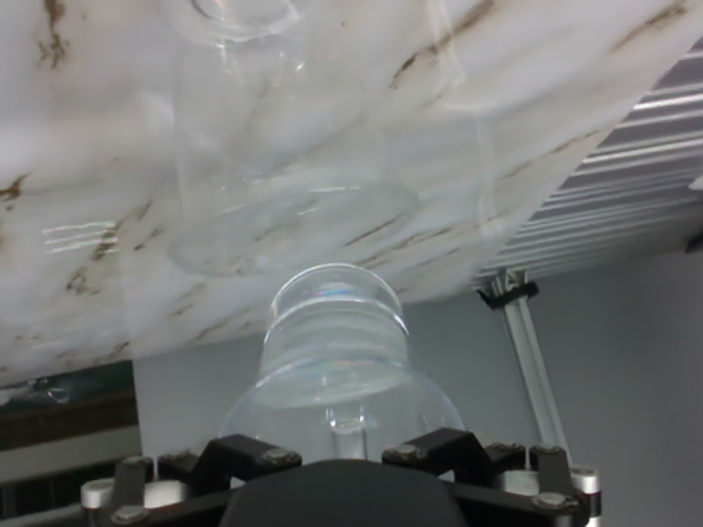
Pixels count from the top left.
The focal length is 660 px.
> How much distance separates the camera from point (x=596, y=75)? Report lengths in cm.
Roughly 34.3 centimeters.
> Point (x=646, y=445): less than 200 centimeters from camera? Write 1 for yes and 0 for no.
1
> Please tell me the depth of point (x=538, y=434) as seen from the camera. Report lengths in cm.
87.8 centimeters, roughly.
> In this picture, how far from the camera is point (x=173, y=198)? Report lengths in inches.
The depth is 15.0 inches.
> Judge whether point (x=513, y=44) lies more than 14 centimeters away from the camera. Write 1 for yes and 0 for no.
1
